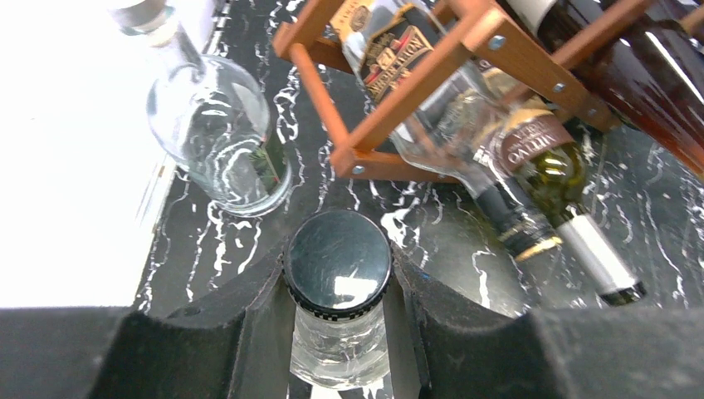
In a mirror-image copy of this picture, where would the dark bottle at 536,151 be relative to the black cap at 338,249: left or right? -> Left
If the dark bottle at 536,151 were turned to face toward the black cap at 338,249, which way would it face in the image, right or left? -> Left
